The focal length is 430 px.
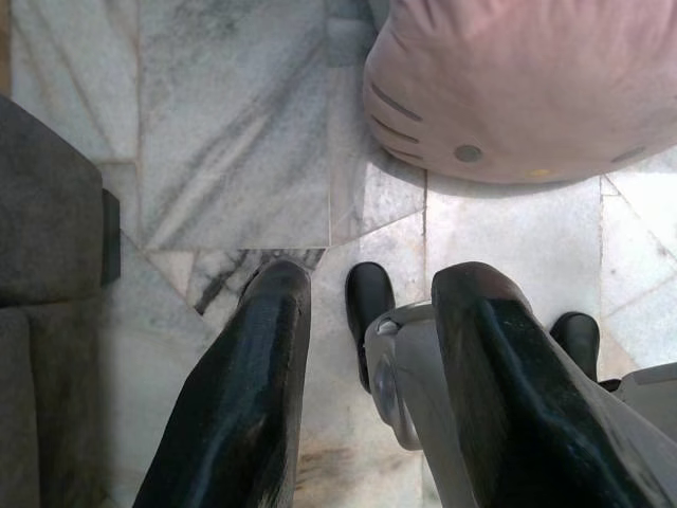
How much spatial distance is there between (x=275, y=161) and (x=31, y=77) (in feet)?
1.313

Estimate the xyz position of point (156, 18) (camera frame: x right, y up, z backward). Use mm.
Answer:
(-284, 354, -653)

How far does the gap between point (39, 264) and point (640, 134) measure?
2.056 feet

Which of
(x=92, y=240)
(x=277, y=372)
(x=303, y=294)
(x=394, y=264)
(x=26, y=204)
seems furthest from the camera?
(x=394, y=264)

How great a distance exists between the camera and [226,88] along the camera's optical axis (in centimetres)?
64.9

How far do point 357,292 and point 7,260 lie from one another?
0.400 m

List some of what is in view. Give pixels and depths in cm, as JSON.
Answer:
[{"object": "marble floor", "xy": [233, 138], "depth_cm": 64.8}]

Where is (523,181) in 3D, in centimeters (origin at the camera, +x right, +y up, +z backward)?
(24.4, 9.2, -57.6)

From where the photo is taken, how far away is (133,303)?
25.34 inches

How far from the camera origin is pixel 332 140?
64.7 centimetres

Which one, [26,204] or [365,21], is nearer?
[26,204]

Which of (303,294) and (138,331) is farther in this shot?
(138,331)

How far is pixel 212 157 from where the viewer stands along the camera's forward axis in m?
0.648

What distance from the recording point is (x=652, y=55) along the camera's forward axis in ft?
1.189

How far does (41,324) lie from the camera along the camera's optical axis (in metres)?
0.423

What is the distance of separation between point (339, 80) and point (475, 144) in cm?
25.9

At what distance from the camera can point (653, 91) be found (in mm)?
390

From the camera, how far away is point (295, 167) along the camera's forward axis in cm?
64.6
